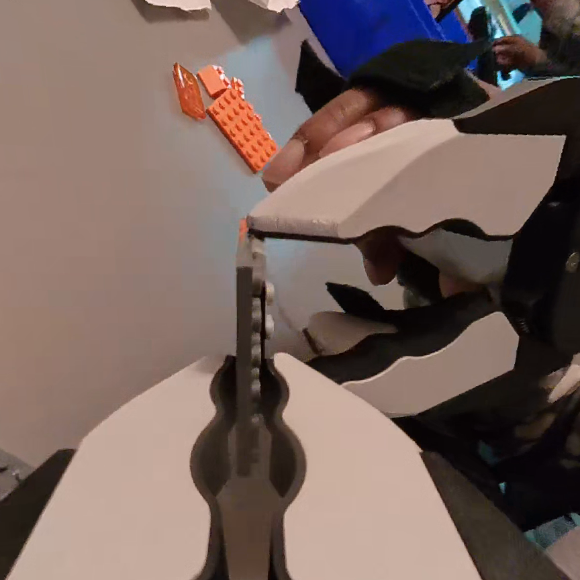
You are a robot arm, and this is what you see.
Prompt: Tell me whether point 115,37 is closer to the camera than point 517,89. Answer yes or no.
Response: no

Prompt: Tell me whether point 121,513 is closer to the camera than point 512,446. Answer yes or no.
Response: yes

Prompt: Tell me whether point 156,439 is closer to the camera than point 253,354. Answer yes or no.
Response: yes

Prompt: What is the distance between point 517,89 and point 115,37, measured point to point? A rough figure will do.
Response: I get 24 centimetres.

Prompt: Give me the range from the camera to point 239,195. A rough figure will do.
Response: 34 centimetres or so.

Prompt: How far is point 239,195 from point 512,446? A rough figure will do.
Response: About 29 centimetres, straight-line.

Prompt: Estimate the true distance between point 253,354 and point 156,439. A rough figure will do.
Response: It comes to 3 centimetres.

